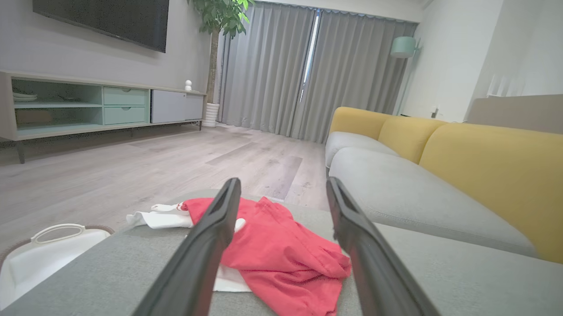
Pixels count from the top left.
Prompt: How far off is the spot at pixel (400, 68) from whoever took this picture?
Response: Around 326 cm.

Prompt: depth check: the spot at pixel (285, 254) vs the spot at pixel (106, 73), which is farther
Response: The spot at pixel (106, 73).

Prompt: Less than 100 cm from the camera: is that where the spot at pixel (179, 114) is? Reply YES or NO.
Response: NO.

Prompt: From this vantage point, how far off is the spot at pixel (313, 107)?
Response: Around 360 cm.

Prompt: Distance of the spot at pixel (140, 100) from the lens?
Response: Around 188 cm.

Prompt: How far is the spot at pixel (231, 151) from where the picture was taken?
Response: Around 219 cm.

